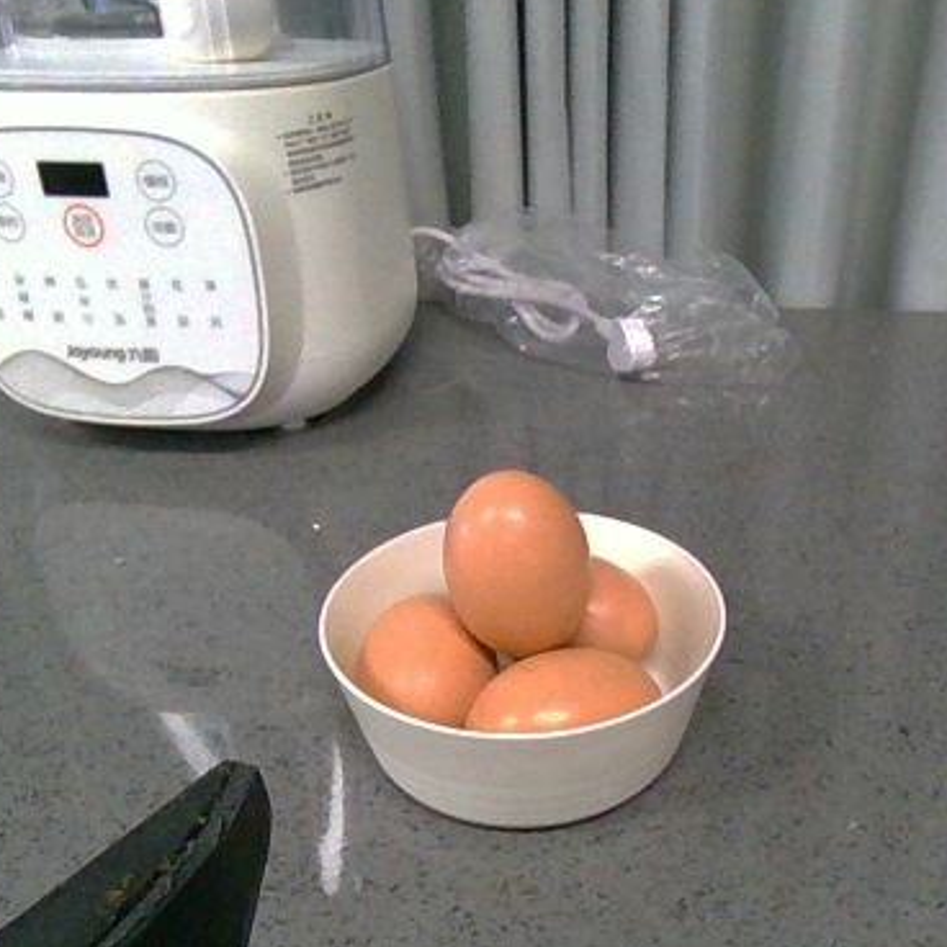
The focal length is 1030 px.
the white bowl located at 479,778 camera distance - 0.271 m.
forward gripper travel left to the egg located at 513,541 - 0.172 m.
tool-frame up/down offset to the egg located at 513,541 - Down 0.068 m.
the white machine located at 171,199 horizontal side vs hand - Left.
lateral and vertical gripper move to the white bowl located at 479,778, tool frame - Left 0.035 m, down 0.116 m.
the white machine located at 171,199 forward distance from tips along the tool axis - 0.374 m.
